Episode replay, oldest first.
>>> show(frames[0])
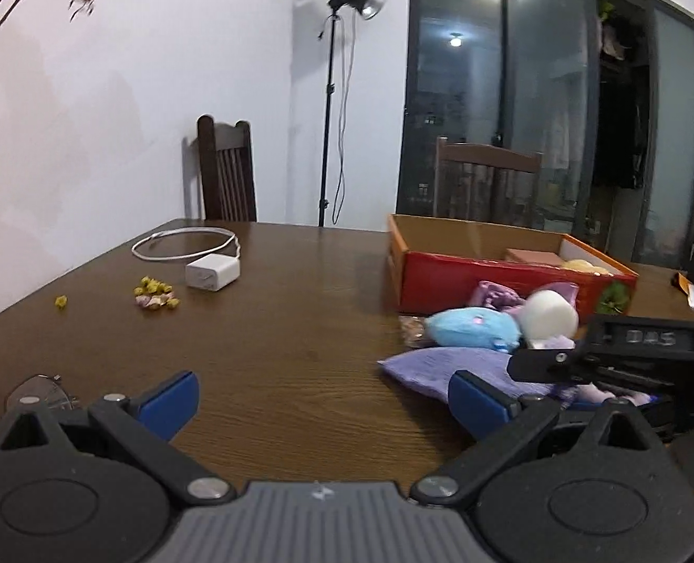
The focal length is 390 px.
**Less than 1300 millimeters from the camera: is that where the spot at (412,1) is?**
No

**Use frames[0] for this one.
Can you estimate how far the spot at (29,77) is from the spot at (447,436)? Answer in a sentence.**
Between the spot at (447,436) and the spot at (29,77), the distance is 586 millimeters.

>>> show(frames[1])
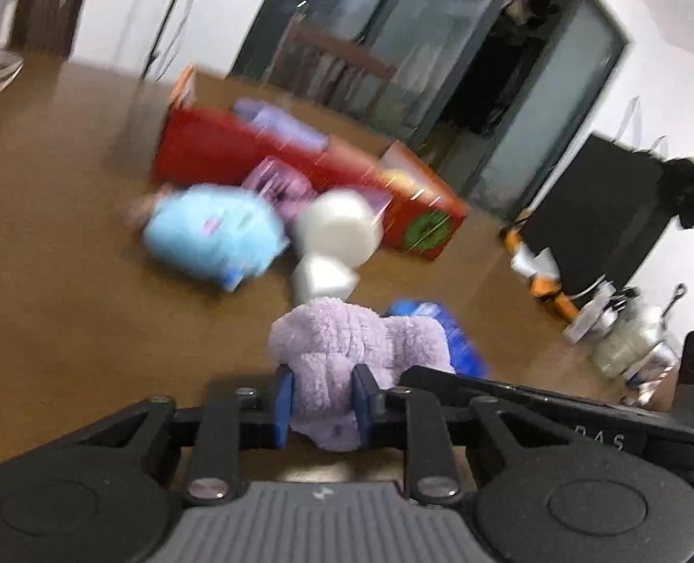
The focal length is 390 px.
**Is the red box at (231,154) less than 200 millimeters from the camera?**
No

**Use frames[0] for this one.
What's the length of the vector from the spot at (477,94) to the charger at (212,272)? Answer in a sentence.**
The direct distance between the spot at (477,94) and the charger at (212,272) works out to 2030 millimeters.

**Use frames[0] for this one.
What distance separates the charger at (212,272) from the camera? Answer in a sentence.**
Relative to the camera, the charger at (212,272) sits at a depth of 441 millimeters.

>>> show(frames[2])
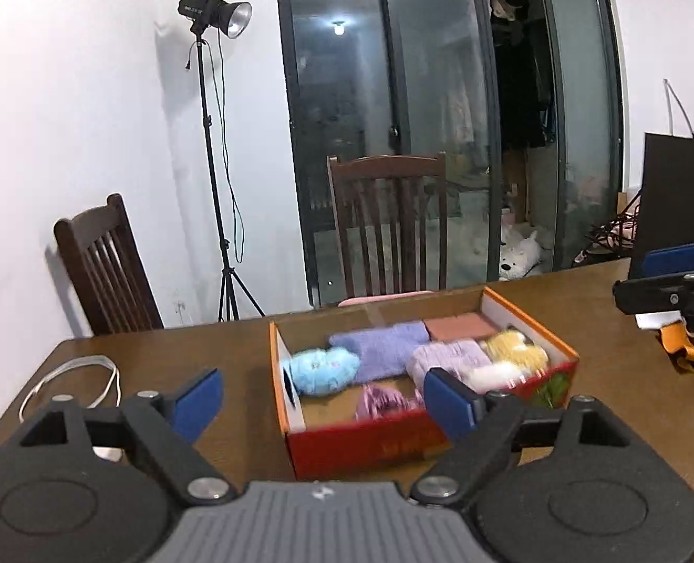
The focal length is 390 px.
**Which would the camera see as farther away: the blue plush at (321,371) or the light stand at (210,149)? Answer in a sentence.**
In terms of distance to the camera, between the blue plush at (321,371) and the light stand at (210,149) the larger belongs to the light stand.

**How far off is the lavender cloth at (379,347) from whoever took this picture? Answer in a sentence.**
The camera sees the lavender cloth at (379,347) at a depth of 506 millimeters.

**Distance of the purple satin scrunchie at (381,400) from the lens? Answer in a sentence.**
The camera sees the purple satin scrunchie at (381,400) at a depth of 403 millimeters.

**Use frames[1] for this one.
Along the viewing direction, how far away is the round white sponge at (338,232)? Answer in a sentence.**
Along the camera's viewing axis, the round white sponge at (338,232) is 284 millimeters out.

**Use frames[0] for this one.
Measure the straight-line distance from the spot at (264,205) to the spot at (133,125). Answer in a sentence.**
distance from the spot at (264,205) to the spot at (133,125) is roughly 1064 millimeters

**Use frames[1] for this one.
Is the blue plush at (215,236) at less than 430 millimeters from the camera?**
Yes

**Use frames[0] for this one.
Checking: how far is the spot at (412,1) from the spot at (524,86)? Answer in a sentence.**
The 3D distance between the spot at (412,1) and the spot at (524,86) comes to 785 millimeters.

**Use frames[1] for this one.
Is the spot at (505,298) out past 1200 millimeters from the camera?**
No

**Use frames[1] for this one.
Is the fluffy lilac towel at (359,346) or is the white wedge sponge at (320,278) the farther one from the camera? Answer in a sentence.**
Given the fluffy lilac towel at (359,346) and the white wedge sponge at (320,278), the farther one from the lens is the white wedge sponge.

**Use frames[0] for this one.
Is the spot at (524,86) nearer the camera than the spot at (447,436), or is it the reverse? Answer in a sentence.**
When the spot at (524,86) and the spot at (447,436) are compared by distance to the camera, the closer is the spot at (447,436).

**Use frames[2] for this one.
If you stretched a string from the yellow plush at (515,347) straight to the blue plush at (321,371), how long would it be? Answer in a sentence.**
The estimated distance from the blue plush at (321,371) to the yellow plush at (515,347) is 238 millimeters.

